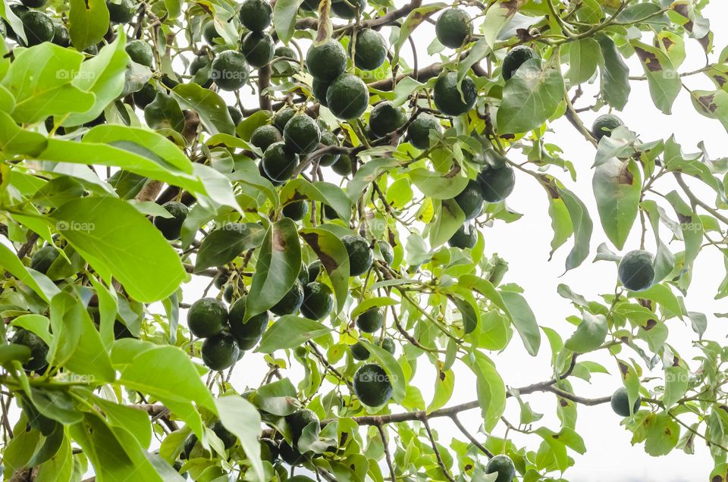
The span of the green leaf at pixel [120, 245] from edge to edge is 0.1 metres.
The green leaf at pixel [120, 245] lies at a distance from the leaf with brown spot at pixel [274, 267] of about 0.3 metres.
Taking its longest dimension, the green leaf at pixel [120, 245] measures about 0.2 metres.
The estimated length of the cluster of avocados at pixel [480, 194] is 0.2 metres.
